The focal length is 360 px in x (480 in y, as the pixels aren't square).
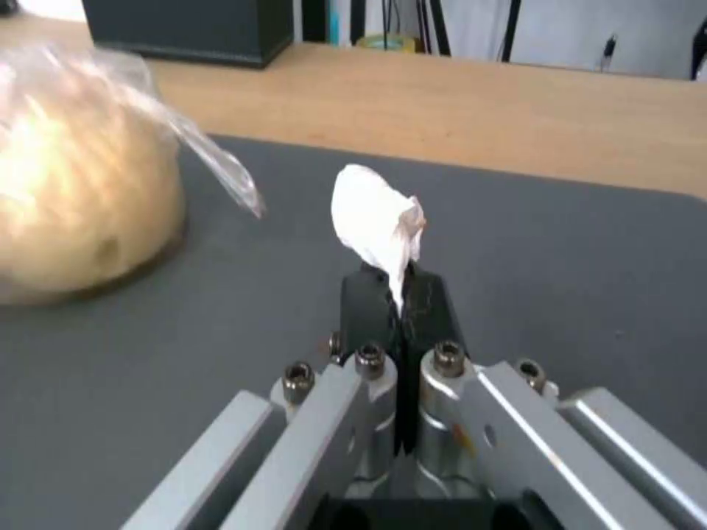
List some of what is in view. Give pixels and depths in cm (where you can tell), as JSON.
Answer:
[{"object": "mat", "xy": [552, 258], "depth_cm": 20.9}, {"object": "white tissue", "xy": [375, 216]}]

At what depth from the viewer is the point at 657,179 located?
29.0cm

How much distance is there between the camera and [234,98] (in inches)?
13.54

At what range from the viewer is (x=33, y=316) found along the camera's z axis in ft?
0.53

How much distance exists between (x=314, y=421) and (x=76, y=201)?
138 mm

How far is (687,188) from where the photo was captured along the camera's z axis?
28.5 cm

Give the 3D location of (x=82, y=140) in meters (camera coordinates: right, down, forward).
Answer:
(-0.117, -0.040, 0.152)

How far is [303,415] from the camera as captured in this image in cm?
7.1

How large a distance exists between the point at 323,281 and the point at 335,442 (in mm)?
122

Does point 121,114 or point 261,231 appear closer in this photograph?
point 121,114

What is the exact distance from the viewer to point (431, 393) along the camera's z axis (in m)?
0.09

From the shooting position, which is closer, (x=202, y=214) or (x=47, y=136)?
(x=47, y=136)

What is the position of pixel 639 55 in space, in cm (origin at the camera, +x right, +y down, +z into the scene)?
(185.9, -102.7, 231.8)

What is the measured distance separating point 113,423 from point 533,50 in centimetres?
285.4

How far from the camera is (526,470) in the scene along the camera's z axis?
0.07 m

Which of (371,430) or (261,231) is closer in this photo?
(371,430)

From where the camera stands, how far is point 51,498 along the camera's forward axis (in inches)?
4.58

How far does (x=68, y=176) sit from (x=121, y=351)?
0.192 feet
